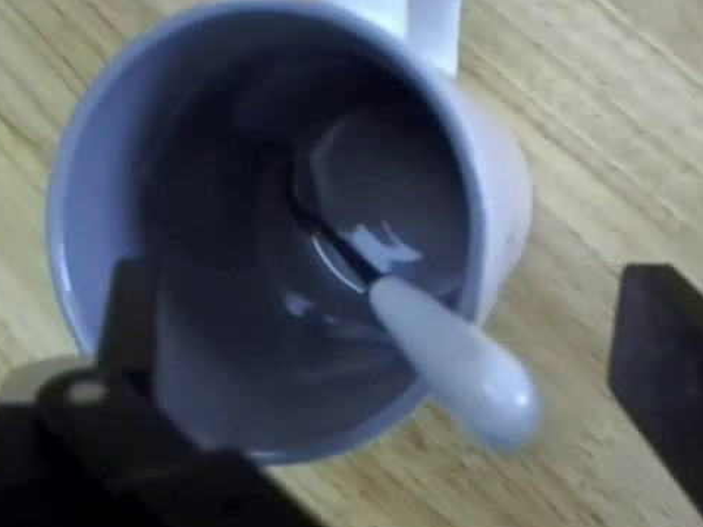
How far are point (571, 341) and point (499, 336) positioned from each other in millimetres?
19

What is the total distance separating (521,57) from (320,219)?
0.071 m

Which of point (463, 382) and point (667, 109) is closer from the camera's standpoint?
point (463, 382)

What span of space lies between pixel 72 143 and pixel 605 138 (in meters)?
0.156

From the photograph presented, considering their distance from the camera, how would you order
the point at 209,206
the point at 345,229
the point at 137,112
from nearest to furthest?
1. the point at 137,112
2. the point at 209,206
3. the point at 345,229

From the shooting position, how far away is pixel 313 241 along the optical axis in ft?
1.024

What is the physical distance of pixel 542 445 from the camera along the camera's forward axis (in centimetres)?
31.0

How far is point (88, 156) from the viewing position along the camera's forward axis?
0.660ft

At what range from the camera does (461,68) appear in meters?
0.305

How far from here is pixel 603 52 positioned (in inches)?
11.62

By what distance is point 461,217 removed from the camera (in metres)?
0.303

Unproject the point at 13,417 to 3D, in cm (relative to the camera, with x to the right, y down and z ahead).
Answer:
(-3.9, 1.8, 12.1)

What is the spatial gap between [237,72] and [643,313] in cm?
10.9

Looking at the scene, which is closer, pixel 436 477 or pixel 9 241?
pixel 436 477

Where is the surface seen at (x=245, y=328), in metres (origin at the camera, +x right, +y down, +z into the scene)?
(-0.026, 0.016, 0.264)

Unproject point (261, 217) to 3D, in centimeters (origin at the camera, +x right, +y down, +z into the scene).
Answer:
(-2.5, -1.3, 29.6)

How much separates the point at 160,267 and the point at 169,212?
0.52 inches

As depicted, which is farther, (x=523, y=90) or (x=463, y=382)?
(x=523, y=90)

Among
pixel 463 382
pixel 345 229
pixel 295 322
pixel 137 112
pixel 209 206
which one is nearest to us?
pixel 463 382

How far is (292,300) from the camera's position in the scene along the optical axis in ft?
0.965

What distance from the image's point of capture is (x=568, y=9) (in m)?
0.296

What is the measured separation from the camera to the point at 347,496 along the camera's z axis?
32.7 centimetres

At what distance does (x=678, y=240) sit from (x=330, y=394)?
0.388 feet
